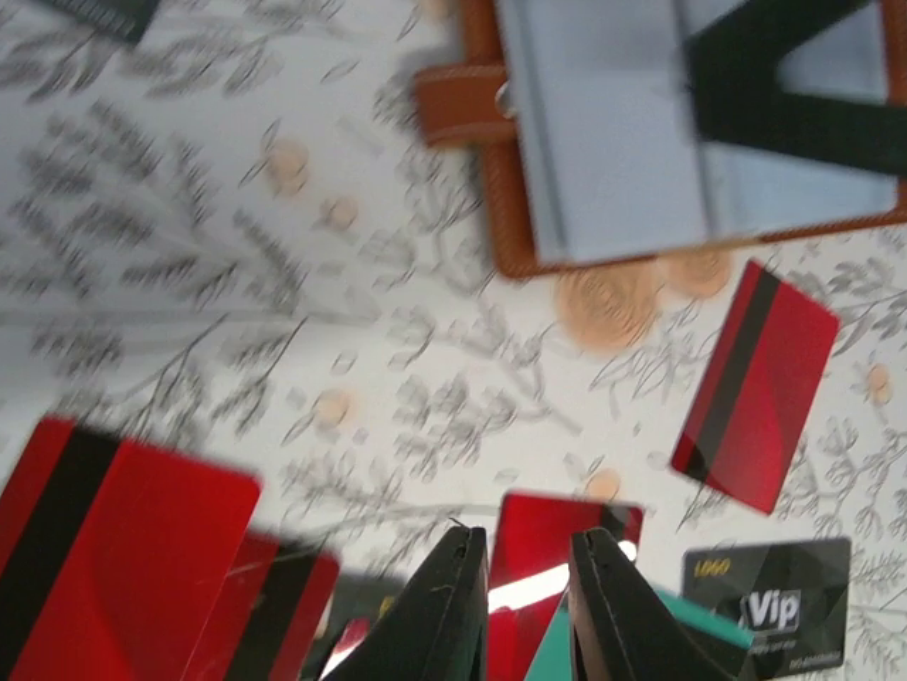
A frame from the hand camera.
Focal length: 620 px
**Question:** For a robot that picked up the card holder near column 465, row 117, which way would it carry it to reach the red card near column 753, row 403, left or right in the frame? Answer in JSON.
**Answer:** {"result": "right"}

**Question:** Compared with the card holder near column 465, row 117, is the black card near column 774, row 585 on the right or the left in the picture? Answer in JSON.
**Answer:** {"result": "right"}

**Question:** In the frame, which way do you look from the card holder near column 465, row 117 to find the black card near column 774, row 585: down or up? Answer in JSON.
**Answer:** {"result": "down"}

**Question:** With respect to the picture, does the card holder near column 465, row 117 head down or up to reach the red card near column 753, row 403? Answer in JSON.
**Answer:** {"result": "down"}

